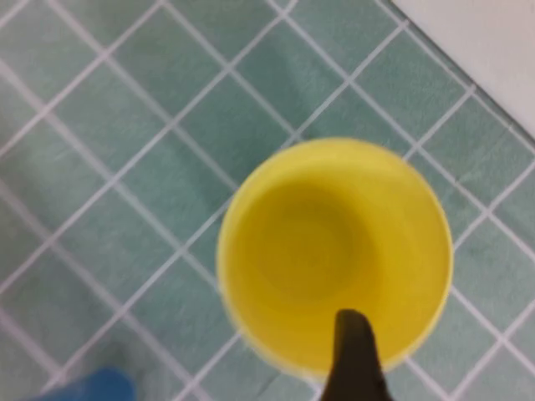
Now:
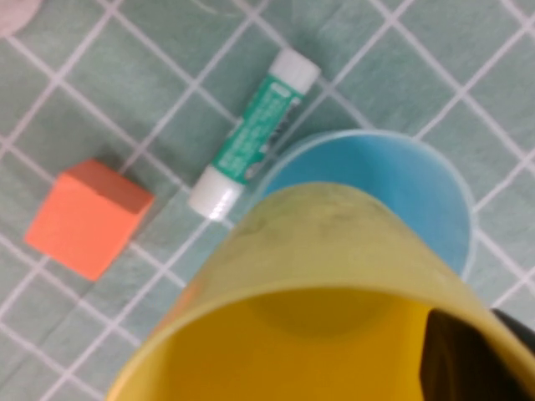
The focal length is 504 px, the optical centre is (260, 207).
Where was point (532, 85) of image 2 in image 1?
out of view
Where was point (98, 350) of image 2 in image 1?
out of view
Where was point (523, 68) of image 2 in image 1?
out of view
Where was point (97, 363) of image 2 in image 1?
out of view
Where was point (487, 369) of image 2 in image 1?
on the gripper
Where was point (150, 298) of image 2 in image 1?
out of view
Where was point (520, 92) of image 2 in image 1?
out of view
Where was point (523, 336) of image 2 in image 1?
on the gripper
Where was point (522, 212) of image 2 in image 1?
out of view
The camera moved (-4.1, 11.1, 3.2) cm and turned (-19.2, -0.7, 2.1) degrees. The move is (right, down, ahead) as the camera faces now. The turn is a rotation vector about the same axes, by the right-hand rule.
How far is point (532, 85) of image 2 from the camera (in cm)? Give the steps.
Same point in image 1: out of view, so can't triangulate
Depth by eye: about 26.0 cm
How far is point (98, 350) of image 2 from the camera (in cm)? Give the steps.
Same point in image 1: out of view, so can't triangulate
Depth by eye: about 29.3 cm
